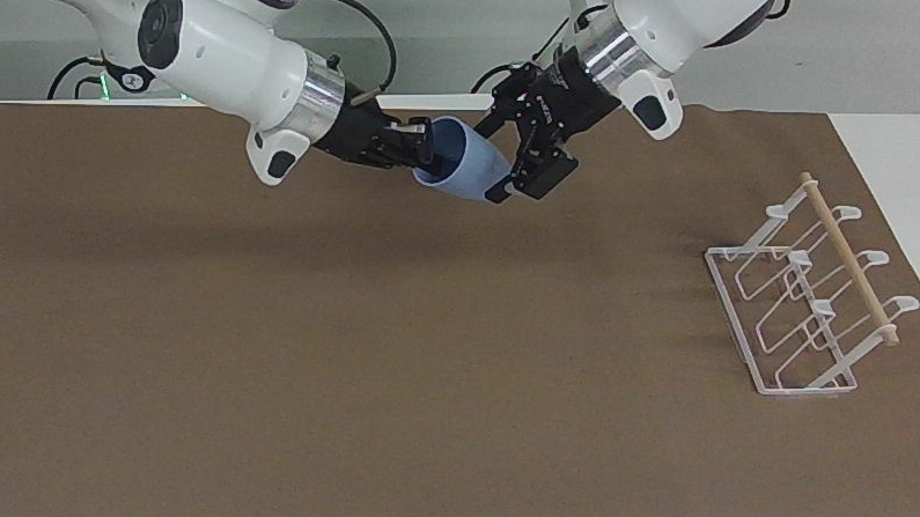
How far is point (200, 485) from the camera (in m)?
0.862
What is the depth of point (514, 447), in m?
0.898
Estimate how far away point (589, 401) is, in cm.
93.3
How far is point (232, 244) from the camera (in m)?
1.070
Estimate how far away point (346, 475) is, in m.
0.873
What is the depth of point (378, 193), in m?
1.133
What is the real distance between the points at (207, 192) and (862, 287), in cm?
89.1
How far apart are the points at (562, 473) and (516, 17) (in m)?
1.319
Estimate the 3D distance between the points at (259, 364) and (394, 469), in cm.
22.4
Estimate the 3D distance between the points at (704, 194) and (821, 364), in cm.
30.8
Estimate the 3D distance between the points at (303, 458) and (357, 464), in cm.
6.6
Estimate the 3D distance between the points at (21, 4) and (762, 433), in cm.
180.4
